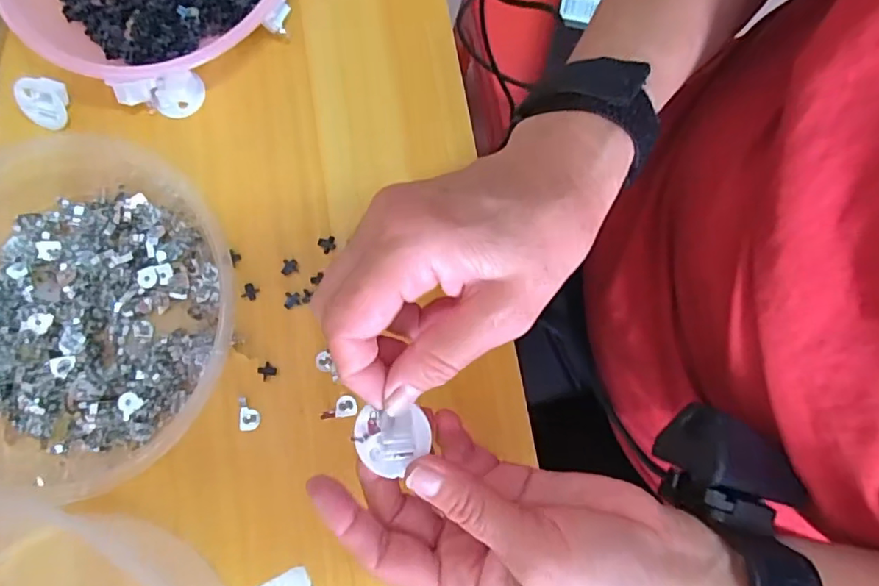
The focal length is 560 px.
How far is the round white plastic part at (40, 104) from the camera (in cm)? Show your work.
Edge pixels: (14, 100), (69, 100)
True size: about 3.5 cm
Size in the image = 69 - 14 = 55 px
Distance = focal length * true size / size in the image = 560 * 3.5 / 55 = 35.6 cm
